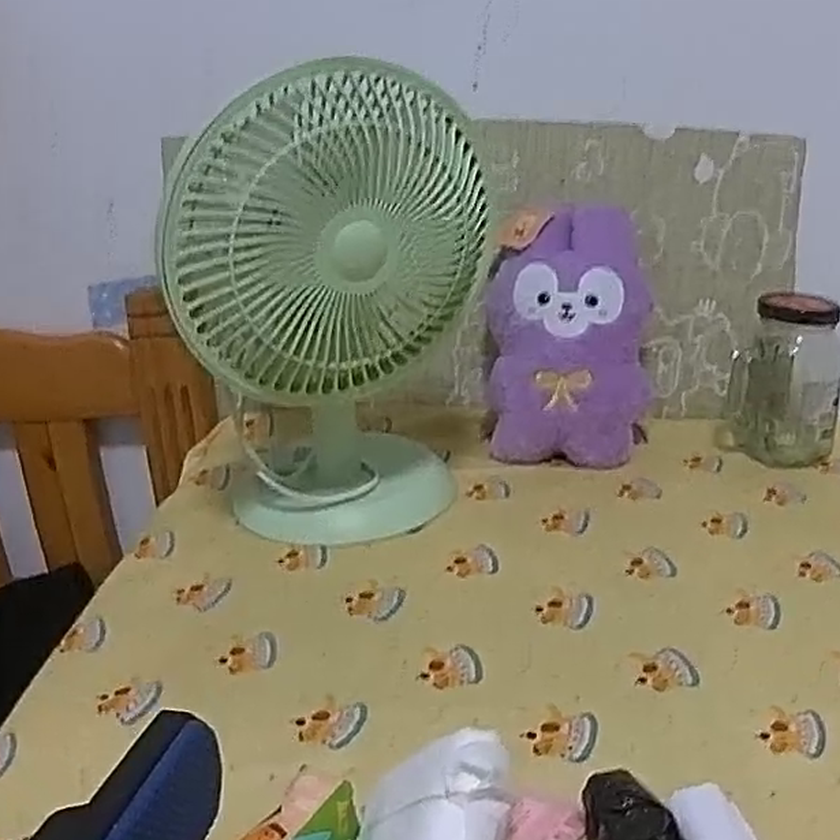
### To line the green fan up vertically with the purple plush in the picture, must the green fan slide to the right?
yes

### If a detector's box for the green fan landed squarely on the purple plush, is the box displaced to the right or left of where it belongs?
right

